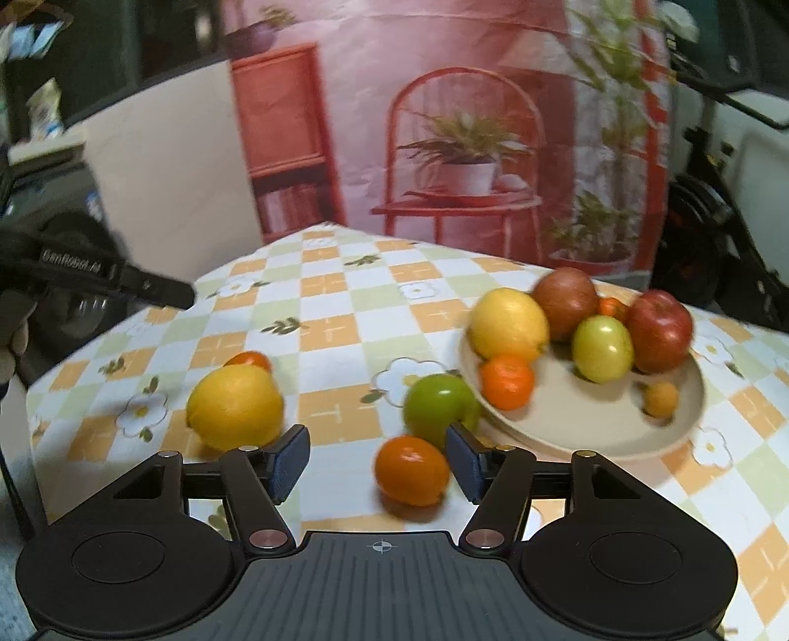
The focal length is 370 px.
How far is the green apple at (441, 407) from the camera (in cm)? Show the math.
Actual size ≈ 4.1 cm
Opposite edges: (407, 428), (471, 390)
Size in pixels = √((471 - 407)² + (428 - 390)²) = 74 px
Distance from the camera = focal length · actual size / size in pixels = 370 · 4.1 / 74 = 20.5 cm
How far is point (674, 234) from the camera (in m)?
0.918
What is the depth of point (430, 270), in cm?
43.9
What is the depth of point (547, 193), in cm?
86.4
